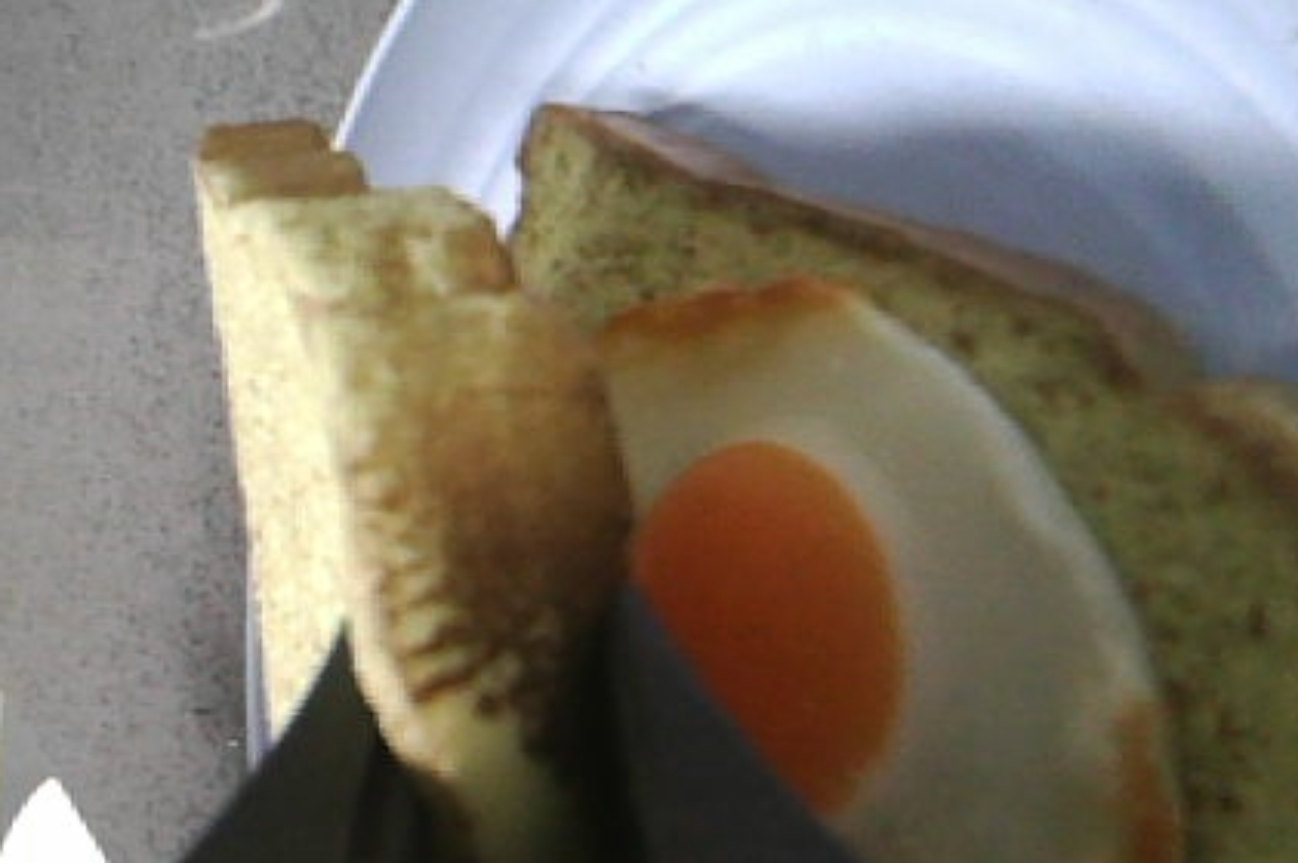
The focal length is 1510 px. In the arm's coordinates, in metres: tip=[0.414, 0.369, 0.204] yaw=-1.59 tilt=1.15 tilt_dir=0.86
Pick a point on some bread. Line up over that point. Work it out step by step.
Bread: pixel (1271, 550)
Spot straight below the gripper: (897, 707)
Offset right in the image ~ 0.030 m
Offset up in the image ~ 0.012 m
Image right, in the arm's axes = (cos(yaw), sin(yaw)) = (cos(-1.59), sin(-1.59)) = (-0.019, -1.000)
Image up, in the arm's axes = (-sin(yaw), cos(yaw)) = (1.000, -0.019)
Move = offset right * image right + offset up * image up = 0.030 * (-0.019, -1.000) + 0.012 * (1.000, -0.019) = (0.011, -0.030) m
Target = tip + move = (0.414, 0.369) + (0.011, -0.030) = (0.425, 0.339) m
Distance to move = sqrt(0.011**2 + (-0.030)**2) = 0.032 m
Lined up already (within 0.02 m)? 0.032 >= 0.02, so no
